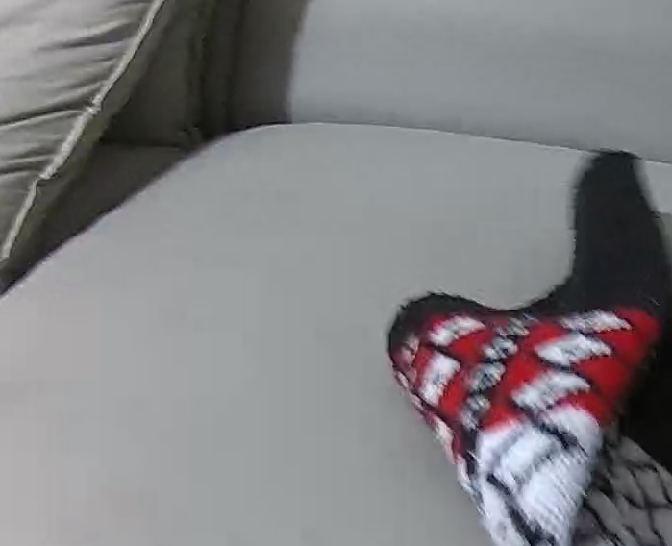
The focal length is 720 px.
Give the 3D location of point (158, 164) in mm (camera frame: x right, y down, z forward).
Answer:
(-176, -111, 687)

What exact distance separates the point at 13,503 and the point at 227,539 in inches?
4.90

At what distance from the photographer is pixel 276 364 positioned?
390 mm

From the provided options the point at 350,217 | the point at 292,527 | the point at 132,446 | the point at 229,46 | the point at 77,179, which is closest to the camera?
the point at 292,527

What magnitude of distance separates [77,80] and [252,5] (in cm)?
25.1

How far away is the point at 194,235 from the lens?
54.4cm

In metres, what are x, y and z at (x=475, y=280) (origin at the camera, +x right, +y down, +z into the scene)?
(0.086, 0.004, 0.441)

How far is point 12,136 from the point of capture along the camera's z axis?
548 millimetres

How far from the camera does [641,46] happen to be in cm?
58.0

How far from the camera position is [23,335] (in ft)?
1.503

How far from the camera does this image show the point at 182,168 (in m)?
0.667

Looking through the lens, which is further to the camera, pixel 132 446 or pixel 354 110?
pixel 354 110

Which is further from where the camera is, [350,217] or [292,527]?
[350,217]

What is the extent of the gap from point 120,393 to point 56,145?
0.272m

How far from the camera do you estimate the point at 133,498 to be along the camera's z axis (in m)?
0.314

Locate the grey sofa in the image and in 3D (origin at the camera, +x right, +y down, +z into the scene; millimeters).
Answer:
[186, 369], at (-85, 51, 397)

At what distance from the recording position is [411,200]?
55.0 cm

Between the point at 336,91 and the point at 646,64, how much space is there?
30.3 cm
